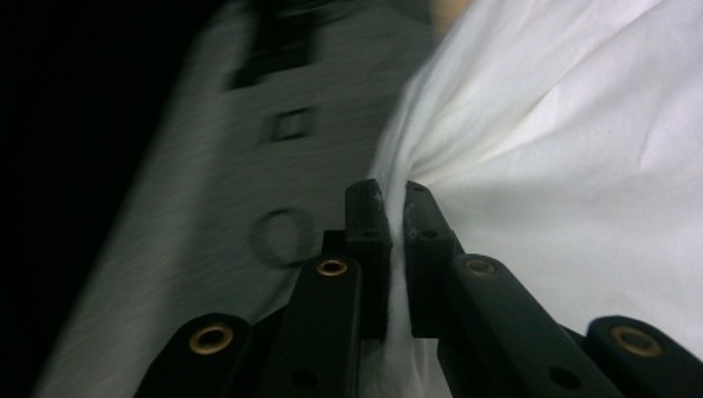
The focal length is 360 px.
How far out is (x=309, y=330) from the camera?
57mm

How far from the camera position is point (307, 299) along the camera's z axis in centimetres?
6.5

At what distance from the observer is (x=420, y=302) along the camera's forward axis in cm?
8.1

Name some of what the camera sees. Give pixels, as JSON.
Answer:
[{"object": "white skirt", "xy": [571, 166]}]

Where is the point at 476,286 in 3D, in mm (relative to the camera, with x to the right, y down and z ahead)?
(24, 16, 68)

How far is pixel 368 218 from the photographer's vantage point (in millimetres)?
89

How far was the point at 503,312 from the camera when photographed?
2.39 inches

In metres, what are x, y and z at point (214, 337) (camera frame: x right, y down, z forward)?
(-0.023, 0.023, 0.060)

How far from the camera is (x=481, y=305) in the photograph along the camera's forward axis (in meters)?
0.062

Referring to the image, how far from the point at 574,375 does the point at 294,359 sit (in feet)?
0.127

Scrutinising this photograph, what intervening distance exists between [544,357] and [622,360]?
0.013 metres

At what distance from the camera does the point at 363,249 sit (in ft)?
0.262

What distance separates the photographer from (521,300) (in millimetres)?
64

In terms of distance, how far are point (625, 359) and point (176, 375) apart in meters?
0.066
